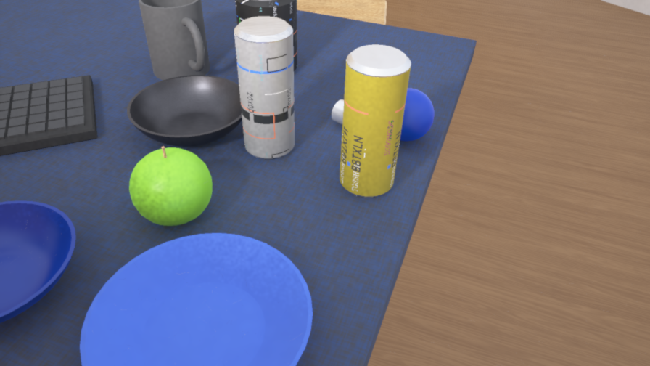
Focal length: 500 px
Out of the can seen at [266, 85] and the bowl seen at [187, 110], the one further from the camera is the bowl.
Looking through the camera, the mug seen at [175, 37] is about six hundred two millimetres away.
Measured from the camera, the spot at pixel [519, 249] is one thousand five hundred ninety-six millimetres away.
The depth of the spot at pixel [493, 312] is one thousand four hundred five millimetres.
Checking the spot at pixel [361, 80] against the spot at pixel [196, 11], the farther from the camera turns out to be the spot at pixel [196, 11].
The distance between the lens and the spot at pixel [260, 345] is three hundred forty-six millimetres.
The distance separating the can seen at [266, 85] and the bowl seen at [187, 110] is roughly one hundred sixty-one millimetres.
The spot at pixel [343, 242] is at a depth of four hundred thirty millimetres.
